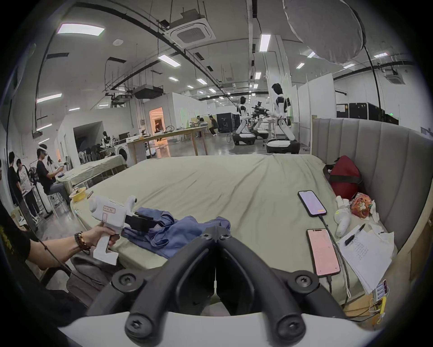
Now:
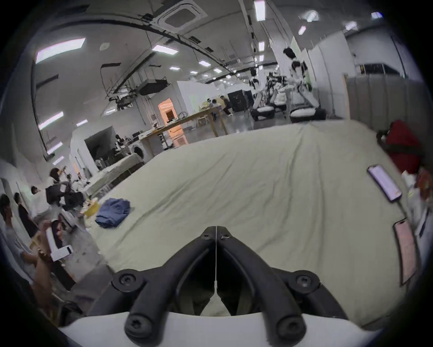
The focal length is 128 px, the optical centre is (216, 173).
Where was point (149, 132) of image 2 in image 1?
[137, 138]
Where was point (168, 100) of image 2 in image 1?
[159, 108]
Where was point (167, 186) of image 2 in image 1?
[148, 188]
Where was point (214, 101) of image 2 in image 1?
[202, 119]
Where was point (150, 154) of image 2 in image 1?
[133, 158]
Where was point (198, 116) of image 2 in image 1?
[184, 132]
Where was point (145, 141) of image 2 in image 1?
[131, 145]
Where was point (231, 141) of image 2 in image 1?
[203, 162]
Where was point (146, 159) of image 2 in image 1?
[128, 162]
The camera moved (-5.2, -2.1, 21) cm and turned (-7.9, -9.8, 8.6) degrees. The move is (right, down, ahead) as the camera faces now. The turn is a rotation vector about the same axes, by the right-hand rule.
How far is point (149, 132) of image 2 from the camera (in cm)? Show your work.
In image 1: (137, 138)
Lens distortion: too large to triangulate
Estimated depth ~ 247.7 cm
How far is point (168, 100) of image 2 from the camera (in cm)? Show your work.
In image 1: (159, 108)
Lens distortion: too large to triangulate
Estimated depth ~ 650.8 cm
